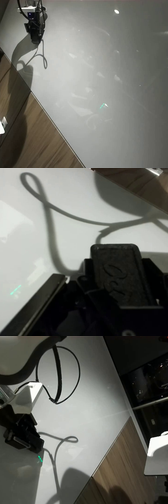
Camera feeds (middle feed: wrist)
Q: Tell which is farther away: the point at x=57, y=280 or the dark block located at x=120, y=276.
A: The dark block located at x=120, y=276
Q: Which has more distance from the camera: the point at x=119, y=190 or the point at x=54, y=287?
A: The point at x=119, y=190
Q: Does the point at x=127, y=287 lie beyond 24 centimetres of the camera? Yes or no?
A: No
Q: Does the point at x=11, y=327 lie beyond 3.5 centimetres of the camera? Yes or no?
A: Yes
Q: Give the depth of the point at x=135, y=294 relative to the camera.
A: 13.8 centimetres
Q: Is the point at x=58, y=282 less than 5 centimetres from the camera? Yes or no?
A: No
